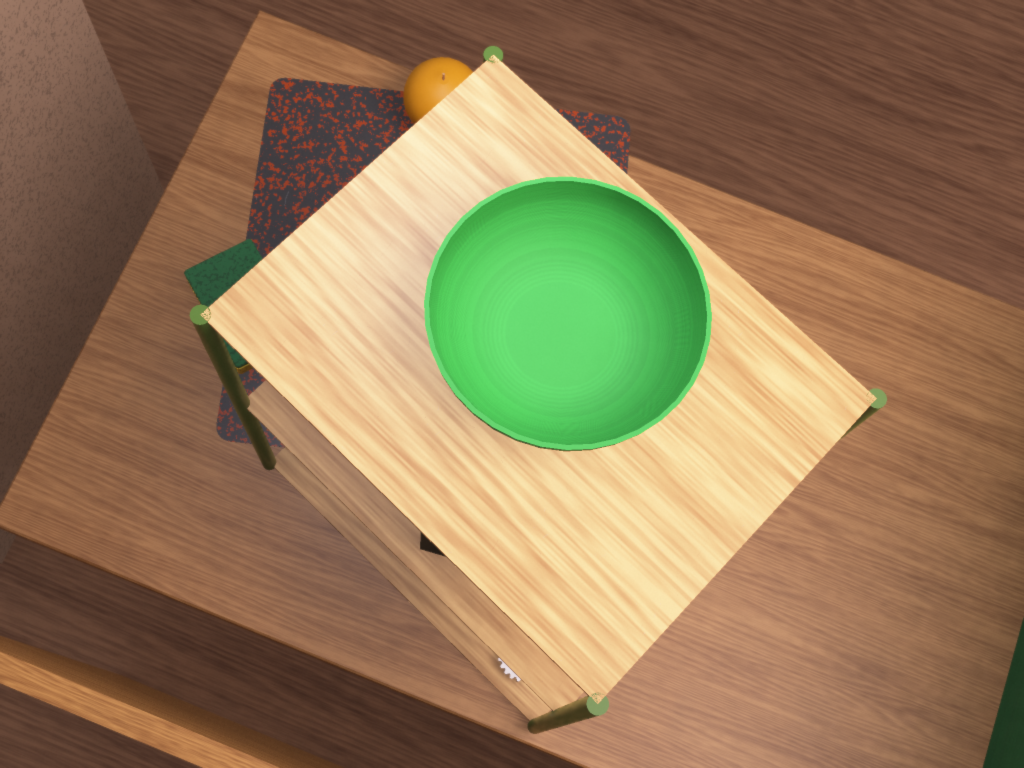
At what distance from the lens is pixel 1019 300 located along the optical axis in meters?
2.220

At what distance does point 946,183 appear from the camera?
227.2 cm

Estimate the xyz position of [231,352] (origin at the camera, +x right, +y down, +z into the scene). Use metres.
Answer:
(-0.262, -0.029, 1.233)

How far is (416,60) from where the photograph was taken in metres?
2.265

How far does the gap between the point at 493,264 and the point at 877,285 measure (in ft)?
2.030

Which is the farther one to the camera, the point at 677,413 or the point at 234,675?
the point at 234,675

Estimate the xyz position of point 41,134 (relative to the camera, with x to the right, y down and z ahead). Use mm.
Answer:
(-556, -295, 1560)

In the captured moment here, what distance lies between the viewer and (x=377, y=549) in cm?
121.2

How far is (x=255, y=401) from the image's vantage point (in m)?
1.030

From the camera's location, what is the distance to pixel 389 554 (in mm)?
1212

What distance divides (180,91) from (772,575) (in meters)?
1.432

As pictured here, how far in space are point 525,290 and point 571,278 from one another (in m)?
0.031

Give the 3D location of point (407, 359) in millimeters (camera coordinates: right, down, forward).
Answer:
(-66, -15, 832)

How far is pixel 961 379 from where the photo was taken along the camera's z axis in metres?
1.306

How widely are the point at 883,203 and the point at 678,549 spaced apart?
1.591 metres

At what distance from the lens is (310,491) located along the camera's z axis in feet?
4.011

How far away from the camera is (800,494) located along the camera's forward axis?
126.1 centimetres

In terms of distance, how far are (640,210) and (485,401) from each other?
6.05 inches

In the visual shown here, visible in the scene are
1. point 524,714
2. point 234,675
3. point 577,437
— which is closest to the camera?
point 577,437

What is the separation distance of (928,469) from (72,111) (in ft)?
3.555

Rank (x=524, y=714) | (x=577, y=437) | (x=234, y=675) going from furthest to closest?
(x=234, y=675)
(x=524, y=714)
(x=577, y=437)
